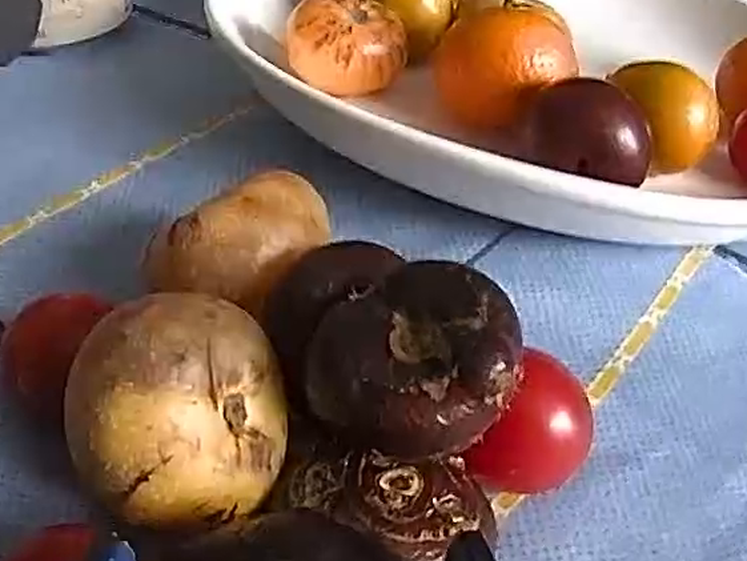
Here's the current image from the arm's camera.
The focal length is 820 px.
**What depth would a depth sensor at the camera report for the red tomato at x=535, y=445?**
~15.8 centimetres.

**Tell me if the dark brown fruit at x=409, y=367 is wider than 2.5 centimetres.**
Yes.

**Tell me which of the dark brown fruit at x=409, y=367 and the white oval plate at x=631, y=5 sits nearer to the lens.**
The dark brown fruit.

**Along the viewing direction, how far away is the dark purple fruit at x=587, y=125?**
~21.2 centimetres.

